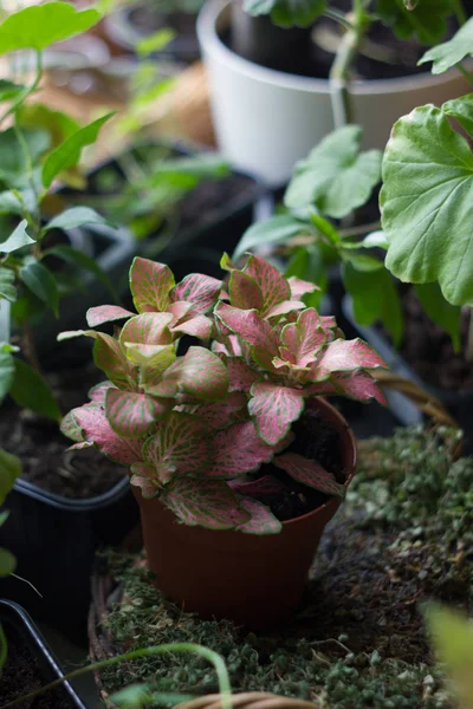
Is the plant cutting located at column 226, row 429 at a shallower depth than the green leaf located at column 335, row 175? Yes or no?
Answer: yes
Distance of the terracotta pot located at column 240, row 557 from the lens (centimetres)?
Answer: Around 46.5 centimetres.
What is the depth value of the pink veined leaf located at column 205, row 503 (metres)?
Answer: 0.439 metres or so.
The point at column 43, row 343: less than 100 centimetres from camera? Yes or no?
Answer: yes
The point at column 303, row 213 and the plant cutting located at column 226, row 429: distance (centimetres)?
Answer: Estimated: 15.6 centimetres.
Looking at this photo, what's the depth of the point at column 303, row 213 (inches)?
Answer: About 22.7 inches from the camera.
